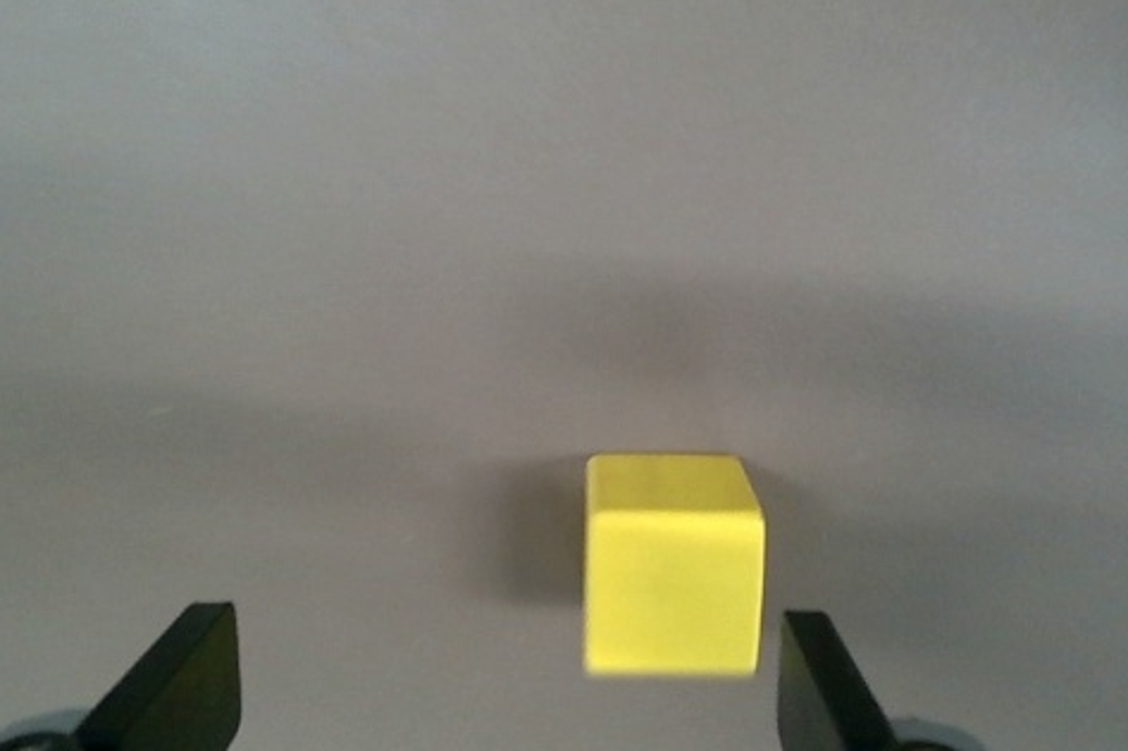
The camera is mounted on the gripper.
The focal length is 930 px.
What gripper opening do I need for the yellow block?
a) 51 millimetres
b) 34 millimetres
a
